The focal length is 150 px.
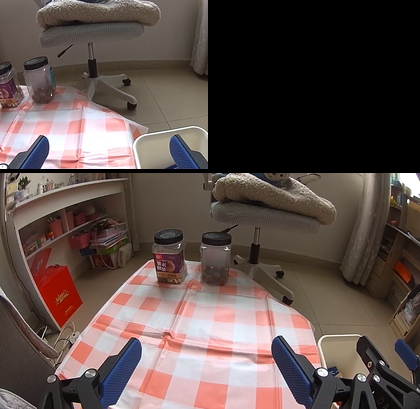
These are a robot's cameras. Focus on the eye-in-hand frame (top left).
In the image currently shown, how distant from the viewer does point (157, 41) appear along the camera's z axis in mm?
1337

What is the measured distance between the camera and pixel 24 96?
23.22 inches

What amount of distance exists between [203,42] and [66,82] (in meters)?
1.281

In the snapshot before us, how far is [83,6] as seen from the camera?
0.538 metres

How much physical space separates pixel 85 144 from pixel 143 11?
0.571 m

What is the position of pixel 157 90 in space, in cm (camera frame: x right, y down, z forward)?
(40.2, 4.1, 106.8)

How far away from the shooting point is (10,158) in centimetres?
30.6

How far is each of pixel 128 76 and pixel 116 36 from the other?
0.750 metres

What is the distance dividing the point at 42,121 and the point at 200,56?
132.6cm

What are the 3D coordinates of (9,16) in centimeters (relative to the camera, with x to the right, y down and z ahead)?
(-91.6, -67.0, 112.3)

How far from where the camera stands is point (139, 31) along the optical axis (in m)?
0.623

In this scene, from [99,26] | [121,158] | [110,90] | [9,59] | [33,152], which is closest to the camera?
[33,152]

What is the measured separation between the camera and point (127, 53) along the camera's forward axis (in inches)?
54.59

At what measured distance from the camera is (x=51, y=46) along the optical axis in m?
0.567

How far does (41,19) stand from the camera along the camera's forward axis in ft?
1.794

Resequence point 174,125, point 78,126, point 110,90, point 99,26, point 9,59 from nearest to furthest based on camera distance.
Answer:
point 78,126, point 99,26, point 174,125, point 110,90, point 9,59

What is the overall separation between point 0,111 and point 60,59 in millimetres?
947

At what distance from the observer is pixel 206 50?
107.3cm

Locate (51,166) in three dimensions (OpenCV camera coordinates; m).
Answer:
(-0.125, 0.189, 0.293)

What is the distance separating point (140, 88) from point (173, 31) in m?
0.712

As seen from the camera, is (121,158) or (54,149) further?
(54,149)

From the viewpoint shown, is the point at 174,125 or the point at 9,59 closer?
the point at 174,125
